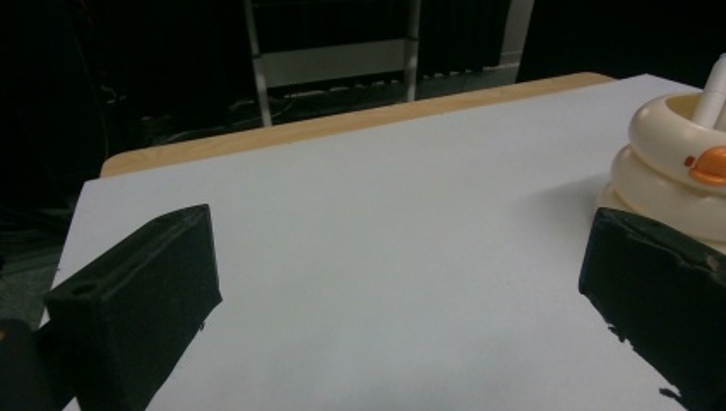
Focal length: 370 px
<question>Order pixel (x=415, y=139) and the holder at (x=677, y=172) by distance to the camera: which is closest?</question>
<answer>holder at (x=677, y=172)</answer>
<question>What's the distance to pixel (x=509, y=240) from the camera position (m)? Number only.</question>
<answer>0.283</answer>
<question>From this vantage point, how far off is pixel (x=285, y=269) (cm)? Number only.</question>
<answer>26.0</answer>
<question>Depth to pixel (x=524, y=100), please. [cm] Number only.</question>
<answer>51.7</answer>
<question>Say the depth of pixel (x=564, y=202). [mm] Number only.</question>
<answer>321</answer>
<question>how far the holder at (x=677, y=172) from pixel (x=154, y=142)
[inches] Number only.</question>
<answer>77.1</answer>
